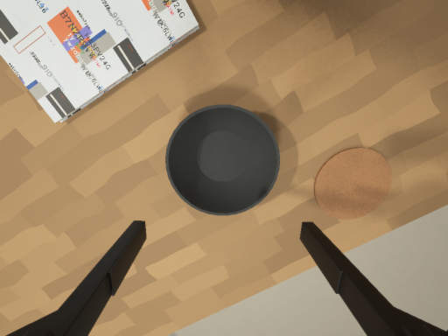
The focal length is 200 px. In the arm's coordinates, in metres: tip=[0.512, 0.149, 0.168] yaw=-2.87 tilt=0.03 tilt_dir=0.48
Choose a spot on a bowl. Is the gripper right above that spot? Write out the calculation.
Bowl: at (222, 159)
Where the gripper would land: (223, 168)
Error right in the image ≈ -0.001 m
Error up in the image ≈ 0.011 m
Image right, in the arm's axes = (cos(yaw), sin(yaw)) = (cos(-2.87), sin(-2.87)) = (-0.963, -0.268)
Image up, in the arm's axes = (-sin(yaw), cos(yaw)) = (0.268, -0.963)
Move = error right * image right + error up * image up = -0.001 * (-0.963, -0.268) + 0.011 * (0.268, -0.963) = (0.004, -0.010) m
Target = tip + move = (0.512, 0.149) + (0.004, -0.010) = (0.516, 0.139) m
Distance to move = sqrt(0.004^2 + (-0.010)^2) = 0.011 m
Lined up (within 0.02 m)? 0.011 < 0.02, so yes
